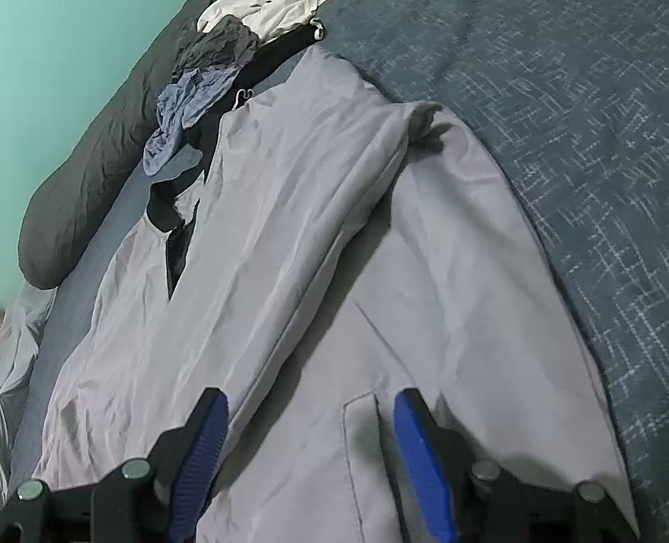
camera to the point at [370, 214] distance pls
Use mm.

199 mm

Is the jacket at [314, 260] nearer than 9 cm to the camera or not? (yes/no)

no

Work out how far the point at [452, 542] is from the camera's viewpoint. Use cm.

5.9 cm

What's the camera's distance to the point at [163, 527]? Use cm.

5.7 cm

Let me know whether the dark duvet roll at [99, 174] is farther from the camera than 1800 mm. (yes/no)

no

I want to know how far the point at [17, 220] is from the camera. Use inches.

44.9 in

